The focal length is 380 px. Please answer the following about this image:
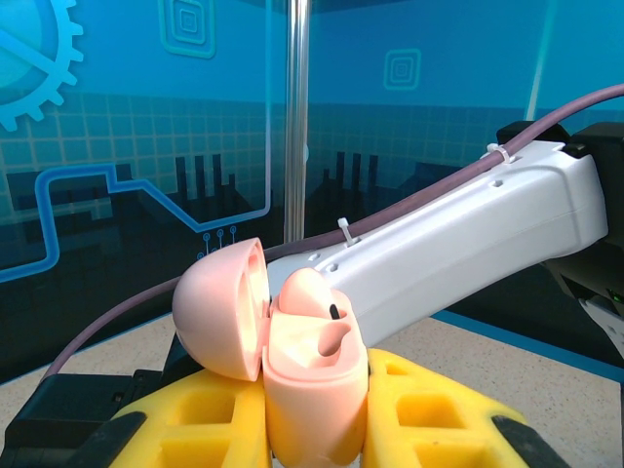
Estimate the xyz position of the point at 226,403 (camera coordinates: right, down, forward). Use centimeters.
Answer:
(-1.7, 3.4, 7.6)

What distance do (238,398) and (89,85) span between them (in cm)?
64.8

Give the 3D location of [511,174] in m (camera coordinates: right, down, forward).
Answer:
(0.100, -0.030, 0.190)

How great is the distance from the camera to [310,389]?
2.77 inches

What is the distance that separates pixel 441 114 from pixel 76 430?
725 millimetres

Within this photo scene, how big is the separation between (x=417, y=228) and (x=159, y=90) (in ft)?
2.043

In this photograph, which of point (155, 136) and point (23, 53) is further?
point (155, 136)

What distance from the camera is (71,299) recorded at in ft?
2.013

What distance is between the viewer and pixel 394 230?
0.624ft

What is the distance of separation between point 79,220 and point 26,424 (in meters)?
0.488

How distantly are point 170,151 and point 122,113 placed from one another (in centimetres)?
10.5

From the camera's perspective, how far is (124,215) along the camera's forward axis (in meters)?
0.655

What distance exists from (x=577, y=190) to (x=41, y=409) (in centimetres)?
28.5

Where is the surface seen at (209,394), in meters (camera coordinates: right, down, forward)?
(-0.021, 0.032, 0.076)

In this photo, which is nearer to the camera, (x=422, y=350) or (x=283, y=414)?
(x=283, y=414)

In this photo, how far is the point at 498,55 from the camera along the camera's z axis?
0.645 meters

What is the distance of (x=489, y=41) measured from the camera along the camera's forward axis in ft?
2.129

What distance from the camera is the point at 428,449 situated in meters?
0.061

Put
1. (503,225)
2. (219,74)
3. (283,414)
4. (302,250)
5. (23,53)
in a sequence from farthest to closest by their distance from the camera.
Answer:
(219,74)
(23,53)
(302,250)
(503,225)
(283,414)

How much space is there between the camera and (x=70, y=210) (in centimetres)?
58.5

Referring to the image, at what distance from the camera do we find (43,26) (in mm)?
514

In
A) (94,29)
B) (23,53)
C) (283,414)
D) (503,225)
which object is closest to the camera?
(283,414)
